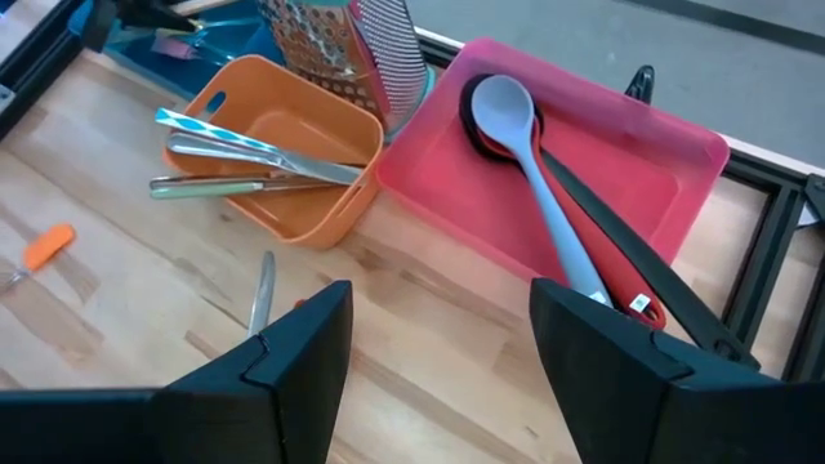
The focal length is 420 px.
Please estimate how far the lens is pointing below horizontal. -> about 70 degrees
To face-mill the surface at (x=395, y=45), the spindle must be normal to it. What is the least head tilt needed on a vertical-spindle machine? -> about 85 degrees
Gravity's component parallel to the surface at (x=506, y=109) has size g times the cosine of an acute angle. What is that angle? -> about 73 degrees
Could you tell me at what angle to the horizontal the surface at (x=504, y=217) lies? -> about 3 degrees
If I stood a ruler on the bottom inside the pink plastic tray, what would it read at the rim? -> about 5.7 cm
